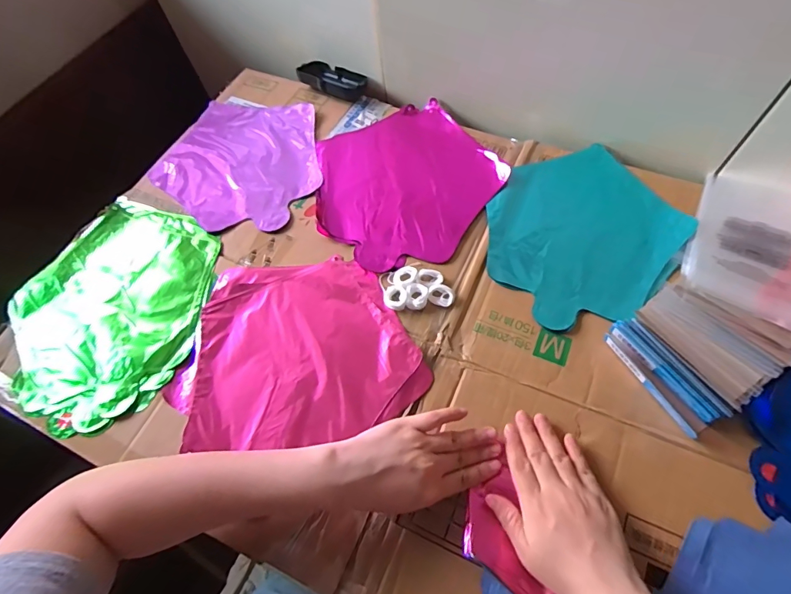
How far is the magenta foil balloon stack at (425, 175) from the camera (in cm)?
55.6
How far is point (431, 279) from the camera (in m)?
0.477
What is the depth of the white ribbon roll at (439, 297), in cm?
47.2
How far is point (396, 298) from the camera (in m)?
0.467
